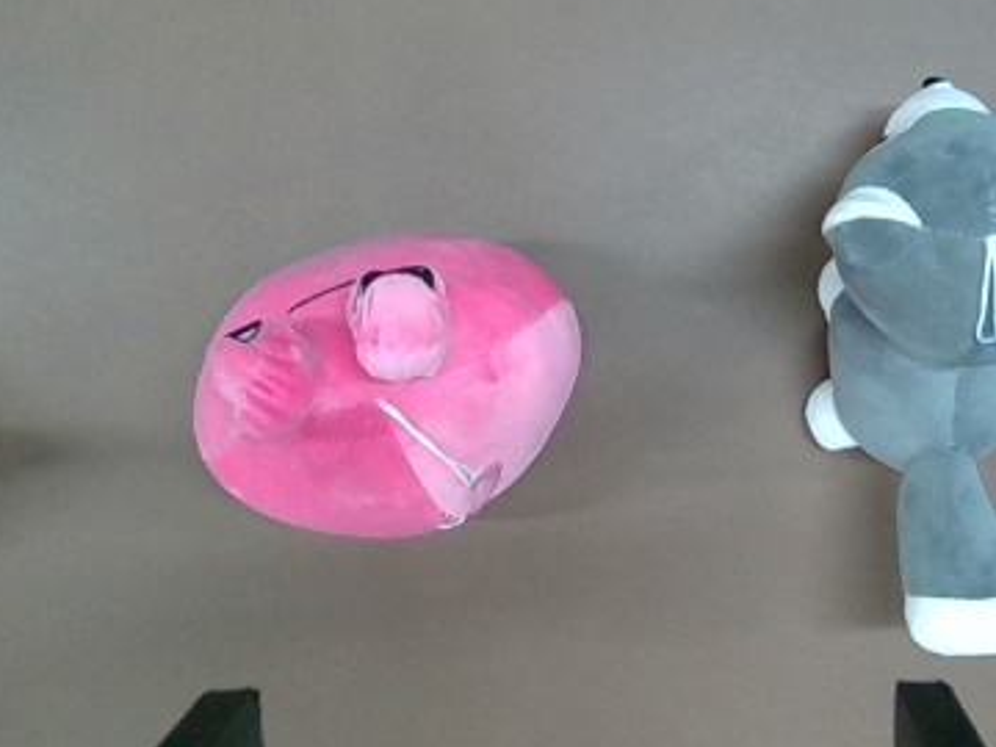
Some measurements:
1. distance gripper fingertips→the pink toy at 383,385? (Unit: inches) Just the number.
12.2
